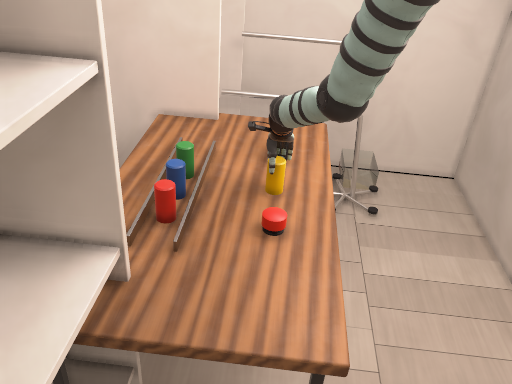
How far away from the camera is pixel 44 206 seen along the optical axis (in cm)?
95.7

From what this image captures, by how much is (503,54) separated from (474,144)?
1.854ft

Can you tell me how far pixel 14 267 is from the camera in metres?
0.922

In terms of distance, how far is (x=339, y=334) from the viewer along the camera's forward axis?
3.156ft

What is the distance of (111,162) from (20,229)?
296mm

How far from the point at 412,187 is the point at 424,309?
1.136 m

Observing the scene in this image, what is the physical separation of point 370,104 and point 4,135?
106.62 inches

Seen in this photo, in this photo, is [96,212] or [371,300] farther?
[371,300]

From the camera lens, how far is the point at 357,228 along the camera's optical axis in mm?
2617

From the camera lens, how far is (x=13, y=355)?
75.0cm

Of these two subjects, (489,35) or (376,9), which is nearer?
(376,9)

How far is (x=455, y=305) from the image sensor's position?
2.148 m

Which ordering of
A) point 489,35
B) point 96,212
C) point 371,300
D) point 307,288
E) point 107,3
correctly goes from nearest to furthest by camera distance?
point 96,212 → point 307,288 → point 107,3 → point 371,300 → point 489,35

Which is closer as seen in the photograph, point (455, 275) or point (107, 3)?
point (107, 3)

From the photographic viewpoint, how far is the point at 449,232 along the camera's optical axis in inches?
104.11

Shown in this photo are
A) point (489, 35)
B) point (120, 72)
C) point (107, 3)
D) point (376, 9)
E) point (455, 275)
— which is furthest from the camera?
point (489, 35)

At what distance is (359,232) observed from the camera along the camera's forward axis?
2.586 metres

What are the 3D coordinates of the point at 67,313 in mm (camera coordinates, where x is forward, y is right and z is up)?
(831, -344, -222)

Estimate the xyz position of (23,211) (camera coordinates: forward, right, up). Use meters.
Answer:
(0.969, -0.495, -0.042)

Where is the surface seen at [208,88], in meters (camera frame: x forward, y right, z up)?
(1.794, -0.187, 0.408)

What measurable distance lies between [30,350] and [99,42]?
0.527m

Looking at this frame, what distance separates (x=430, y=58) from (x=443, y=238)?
110.3 cm

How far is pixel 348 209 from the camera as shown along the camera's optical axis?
9.113 ft
